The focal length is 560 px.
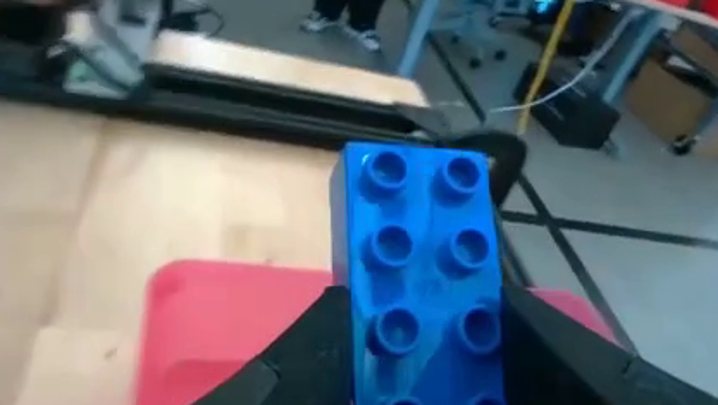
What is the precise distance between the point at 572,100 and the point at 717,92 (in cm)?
98.9

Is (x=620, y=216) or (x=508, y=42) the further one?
(x=508, y=42)

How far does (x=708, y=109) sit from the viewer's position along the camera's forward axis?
9.949 feet

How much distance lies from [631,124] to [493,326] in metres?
3.590

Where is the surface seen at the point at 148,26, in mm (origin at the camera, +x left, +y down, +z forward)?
(199, -167, 533)

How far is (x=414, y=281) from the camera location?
4.06 inches

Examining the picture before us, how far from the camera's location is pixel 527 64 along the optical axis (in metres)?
3.425

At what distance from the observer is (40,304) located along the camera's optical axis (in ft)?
0.978

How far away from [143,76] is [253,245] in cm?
18.6

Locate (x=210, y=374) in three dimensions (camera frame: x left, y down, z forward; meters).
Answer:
(0.072, 0.084, 0.270)

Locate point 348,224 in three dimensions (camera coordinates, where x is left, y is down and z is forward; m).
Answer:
(0.002, 0.004, 0.106)

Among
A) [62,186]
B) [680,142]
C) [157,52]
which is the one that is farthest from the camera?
[680,142]

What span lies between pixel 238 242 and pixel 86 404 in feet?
0.466

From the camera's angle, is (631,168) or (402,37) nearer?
(631,168)

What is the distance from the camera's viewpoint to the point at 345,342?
3.24 inches

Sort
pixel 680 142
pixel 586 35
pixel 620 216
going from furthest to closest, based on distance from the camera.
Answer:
pixel 586 35
pixel 680 142
pixel 620 216

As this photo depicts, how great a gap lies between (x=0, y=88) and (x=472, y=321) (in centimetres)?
43.7

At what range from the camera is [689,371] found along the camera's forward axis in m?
1.710

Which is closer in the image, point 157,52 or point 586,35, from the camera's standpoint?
point 157,52

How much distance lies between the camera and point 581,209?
2.318 meters

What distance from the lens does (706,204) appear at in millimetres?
2719

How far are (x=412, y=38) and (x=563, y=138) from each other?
0.921 metres

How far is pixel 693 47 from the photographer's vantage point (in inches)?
127.16
